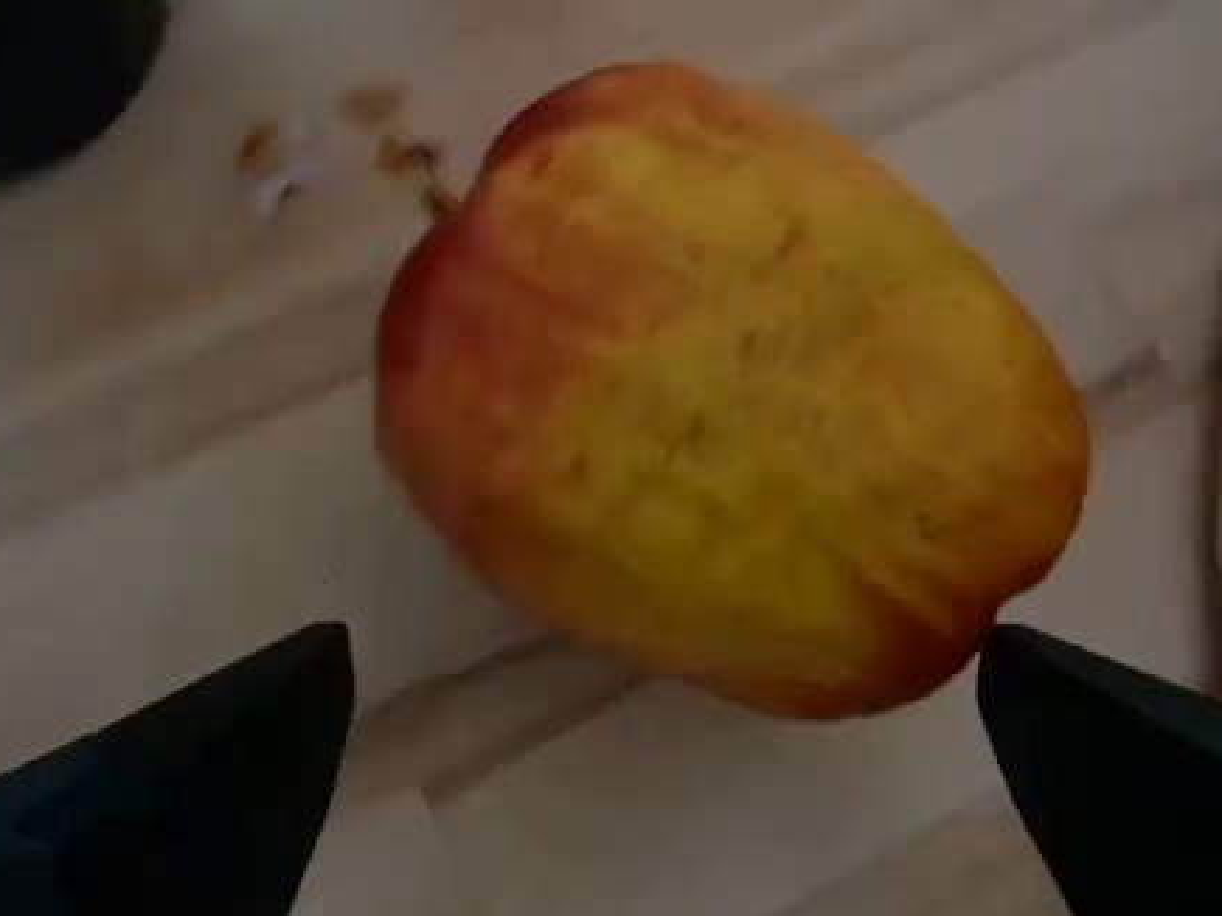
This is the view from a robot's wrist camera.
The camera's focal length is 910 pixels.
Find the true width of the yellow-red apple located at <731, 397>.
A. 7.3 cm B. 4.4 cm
A
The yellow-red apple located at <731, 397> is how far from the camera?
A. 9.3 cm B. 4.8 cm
A
